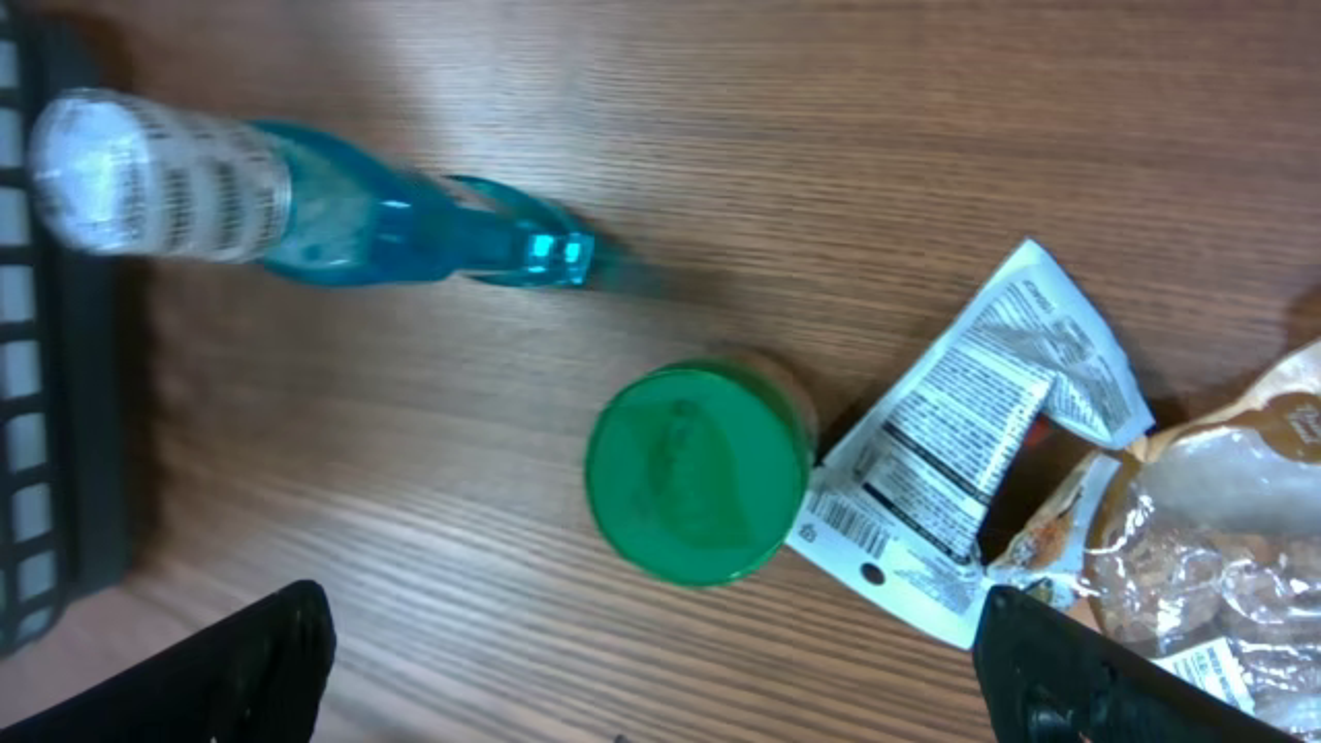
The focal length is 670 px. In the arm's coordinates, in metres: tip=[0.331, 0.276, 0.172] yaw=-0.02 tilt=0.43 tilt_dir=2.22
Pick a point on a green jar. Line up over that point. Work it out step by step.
Green jar: at (704, 436)
Where the gripper would land: (750, 461)
Gap right in the image ~ -0.013 m
Gap up in the image ~ 0.006 m
Image right, in the arm's axes = (cos(yaw), sin(yaw)) = (cos(-0.02), sin(-0.02)) = (1.000, -0.020)
Image up, in the arm's axes = (-sin(yaw), cos(yaw)) = (0.020, 1.000)
Move = gap right * image right + gap up * image up = -0.013 * (1.000, -0.020) + 0.006 * (0.020, 1.000) = (-0.013, 0.006) m
Target = tip + move = (0.331, 0.276) + (-0.013, 0.006) = (0.318, 0.282) m
Distance to move = sqrt((-0.013)**2 + 0.006**2) = 0.014 m
Already lined up (within 0.02 m)? 0.014 < 0.02, so yes
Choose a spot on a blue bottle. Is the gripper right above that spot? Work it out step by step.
Blue bottle: at (168, 182)
Where the gripper would land: (750, 461)
Gap right in the image ~ -0.102 m
Gap up in the image ~ 0.067 m
Image right, in the arm's axes = (cos(yaw), sin(yaw)) = (cos(-0.02), sin(-0.02)) = (1.000, -0.020)
Image up, in the arm's axes = (-sin(yaw), cos(yaw)) = (0.020, 1.000)
Move = gap right * image right + gap up * image up = -0.102 * (1.000, -0.020) + 0.067 * (0.020, 1.000) = (-0.101, 0.069) m
Target = tip + move = (0.331, 0.276) + (-0.101, 0.069) = (0.230, 0.345) m
Distance to move = sqrt((-0.101)**2 + 0.069**2) = 0.122 m
Lined up (within 0.02 m)? 0.122 >= 0.02, so no
